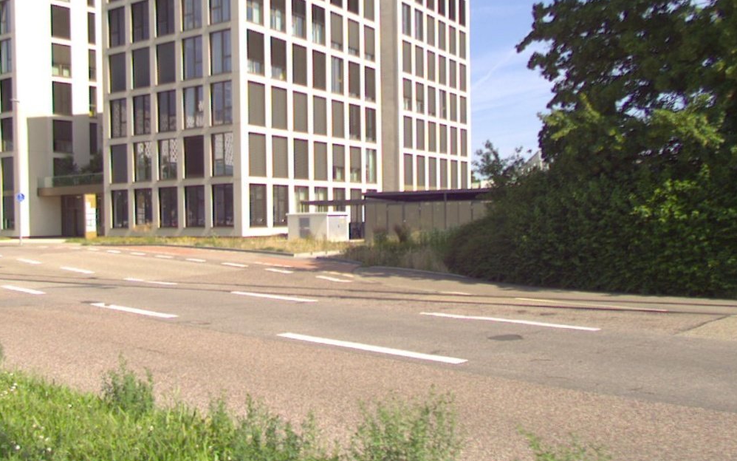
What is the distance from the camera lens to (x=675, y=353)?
8823 millimetres

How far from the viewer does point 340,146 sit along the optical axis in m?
61.4

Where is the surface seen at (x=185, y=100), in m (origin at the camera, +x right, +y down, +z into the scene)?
(-13.45, -9.33, 52.91)

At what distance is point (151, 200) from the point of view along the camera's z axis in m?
54.1

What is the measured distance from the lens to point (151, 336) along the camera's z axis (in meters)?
9.64

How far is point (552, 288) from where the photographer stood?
18.4 m

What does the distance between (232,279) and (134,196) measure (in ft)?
124

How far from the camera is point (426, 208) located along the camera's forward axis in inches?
1573

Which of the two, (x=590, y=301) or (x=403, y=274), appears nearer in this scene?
(x=590, y=301)

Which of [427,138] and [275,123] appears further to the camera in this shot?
[427,138]

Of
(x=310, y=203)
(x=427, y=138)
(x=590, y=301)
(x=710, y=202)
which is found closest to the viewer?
(x=590, y=301)

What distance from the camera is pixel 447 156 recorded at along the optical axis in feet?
262

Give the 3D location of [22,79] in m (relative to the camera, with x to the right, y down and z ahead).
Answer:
(-31.25, -13.29, 63.09)

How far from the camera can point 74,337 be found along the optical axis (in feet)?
31.2

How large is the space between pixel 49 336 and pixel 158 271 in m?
14.3

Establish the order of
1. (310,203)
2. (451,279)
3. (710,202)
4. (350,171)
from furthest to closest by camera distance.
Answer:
(350,171) → (310,203) → (451,279) → (710,202)

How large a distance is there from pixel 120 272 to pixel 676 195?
16574 millimetres

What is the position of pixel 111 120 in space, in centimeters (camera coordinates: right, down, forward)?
(-2058, -862, 5671)

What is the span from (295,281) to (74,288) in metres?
5.82

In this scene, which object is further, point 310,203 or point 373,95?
point 373,95

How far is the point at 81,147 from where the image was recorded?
223ft

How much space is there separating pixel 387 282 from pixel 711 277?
7.37 meters

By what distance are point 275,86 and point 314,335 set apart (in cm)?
4541
